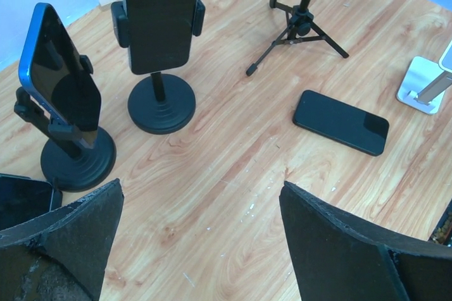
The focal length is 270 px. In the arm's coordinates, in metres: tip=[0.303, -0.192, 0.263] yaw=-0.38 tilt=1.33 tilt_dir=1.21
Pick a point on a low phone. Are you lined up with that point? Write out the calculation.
Low phone: pixel (56, 80)
Going straight down, the gripper lands at: (209, 243)
Offset right in the picture ≈ -0.116 m
Offset up in the picture ≈ 0.095 m
Picture right, in the arm's axes = (cos(yaw), sin(yaw)) = (cos(-0.38), sin(-0.38)) = (0.929, -0.371)
Picture up, in the arm's axes = (-sin(yaw), cos(yaw)) = (0.371, 0.929)
Move = offset right * picture right + offset up * picture up = -0.116 * (0.929, -0.371) + 0.095 * (0.371, 0.929) = (-0.073, 0.131) m
New position = tip + move = (0.303, -0.192) + (-0.073, 0.131) = (0.230, -0.061) m
Distance to move = sqrt((-0.073)^2 + 0.131^2) = 0.150 m
Lined up (within 0.02 m)? 0.150 >= 0.02, so no
